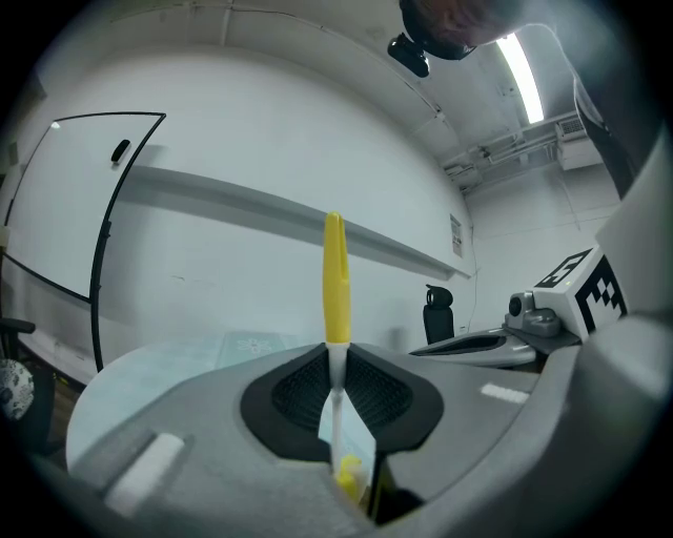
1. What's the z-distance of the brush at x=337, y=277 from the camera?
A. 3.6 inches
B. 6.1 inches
A.
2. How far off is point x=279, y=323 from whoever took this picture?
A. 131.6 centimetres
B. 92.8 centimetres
B.
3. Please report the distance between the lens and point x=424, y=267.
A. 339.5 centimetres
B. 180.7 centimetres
B.
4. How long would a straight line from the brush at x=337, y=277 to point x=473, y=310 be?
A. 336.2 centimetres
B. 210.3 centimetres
A.
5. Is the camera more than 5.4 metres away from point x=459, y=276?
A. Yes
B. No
B.
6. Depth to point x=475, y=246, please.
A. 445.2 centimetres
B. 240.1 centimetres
B.
